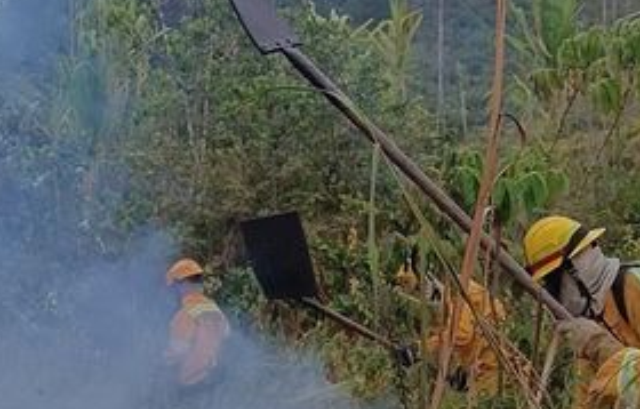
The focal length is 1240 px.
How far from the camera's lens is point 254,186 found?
8791 millimetres

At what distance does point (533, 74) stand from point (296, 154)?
1897 mm

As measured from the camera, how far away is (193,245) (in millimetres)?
8419

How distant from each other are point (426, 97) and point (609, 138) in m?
2.75

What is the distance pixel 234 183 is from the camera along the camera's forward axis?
8.61 meters

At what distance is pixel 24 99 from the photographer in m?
6.06

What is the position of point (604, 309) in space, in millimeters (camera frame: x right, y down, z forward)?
(1036, 384, 4555)

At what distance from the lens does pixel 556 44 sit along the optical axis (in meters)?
9.46

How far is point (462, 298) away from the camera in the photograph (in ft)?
5.97

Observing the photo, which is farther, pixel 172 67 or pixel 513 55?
pixel 513 55

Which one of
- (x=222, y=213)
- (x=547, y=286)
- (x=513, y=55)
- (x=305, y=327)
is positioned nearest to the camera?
(x=547, y=286)

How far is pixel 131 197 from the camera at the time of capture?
754cm

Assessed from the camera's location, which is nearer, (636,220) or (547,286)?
(547,286)

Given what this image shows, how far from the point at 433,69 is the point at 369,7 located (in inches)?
224

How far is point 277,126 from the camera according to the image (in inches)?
348

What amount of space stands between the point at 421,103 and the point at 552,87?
4.13 feet

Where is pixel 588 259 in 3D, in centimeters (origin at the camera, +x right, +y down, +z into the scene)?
(99, 20, 462)

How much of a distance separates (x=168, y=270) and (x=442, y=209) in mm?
4379

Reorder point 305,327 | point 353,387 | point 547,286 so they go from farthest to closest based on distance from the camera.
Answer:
point 305,327, point 353,387, point 547,286

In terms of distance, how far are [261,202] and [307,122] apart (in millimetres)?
656

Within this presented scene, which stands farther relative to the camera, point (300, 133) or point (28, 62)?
point (300, 133)

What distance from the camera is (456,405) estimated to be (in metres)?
3.49

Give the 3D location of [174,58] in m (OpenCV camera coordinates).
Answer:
(-1.08, -1.09, 9.19)
